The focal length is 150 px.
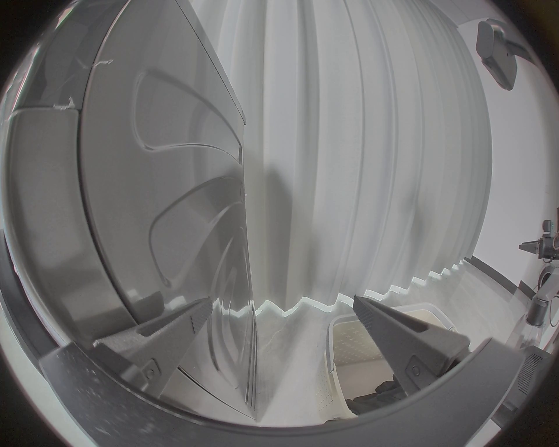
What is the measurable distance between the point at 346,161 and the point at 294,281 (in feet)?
1.804

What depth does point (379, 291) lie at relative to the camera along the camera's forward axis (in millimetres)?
775

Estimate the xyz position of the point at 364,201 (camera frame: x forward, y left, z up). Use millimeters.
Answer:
(621, -383, 98)

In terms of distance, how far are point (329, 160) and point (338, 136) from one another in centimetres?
10.0

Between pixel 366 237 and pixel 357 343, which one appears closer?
pixel 357 343

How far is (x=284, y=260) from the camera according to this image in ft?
2.019

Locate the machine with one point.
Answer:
(157,203)

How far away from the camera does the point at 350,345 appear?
0.378 metres

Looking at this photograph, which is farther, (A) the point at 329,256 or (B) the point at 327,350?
(A) the point at 329,256

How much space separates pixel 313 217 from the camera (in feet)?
2.127

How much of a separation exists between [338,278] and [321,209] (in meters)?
0.343

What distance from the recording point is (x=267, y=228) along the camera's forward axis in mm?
629

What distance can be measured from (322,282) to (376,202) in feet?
1.497

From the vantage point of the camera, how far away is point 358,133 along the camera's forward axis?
1.527 feet

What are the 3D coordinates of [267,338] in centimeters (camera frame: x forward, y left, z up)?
(58.4, 5.1, -52.1)

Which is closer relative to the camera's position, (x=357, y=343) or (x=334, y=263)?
(x=357, y=343)

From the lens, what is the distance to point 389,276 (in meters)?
0.727

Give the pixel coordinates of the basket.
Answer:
[373, 349]

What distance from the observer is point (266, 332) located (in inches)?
24.22
